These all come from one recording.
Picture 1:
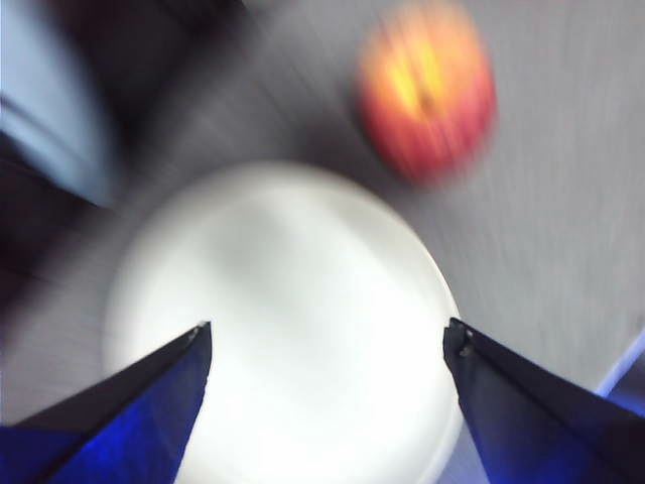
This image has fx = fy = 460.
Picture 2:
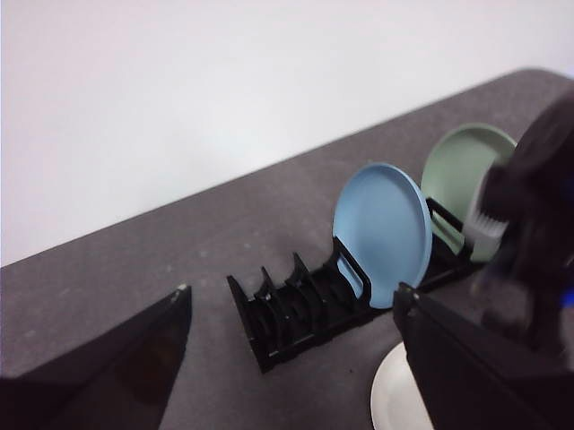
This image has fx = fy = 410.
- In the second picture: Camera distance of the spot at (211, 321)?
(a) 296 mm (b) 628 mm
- (b) 628 mm
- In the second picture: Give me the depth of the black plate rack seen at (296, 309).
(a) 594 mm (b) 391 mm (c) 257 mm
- (a) 594 mm
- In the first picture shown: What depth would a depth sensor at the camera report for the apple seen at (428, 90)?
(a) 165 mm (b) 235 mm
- (b) 235 mm
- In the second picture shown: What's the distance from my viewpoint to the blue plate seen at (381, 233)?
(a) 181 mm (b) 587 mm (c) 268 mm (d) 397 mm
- (b) 587 mm
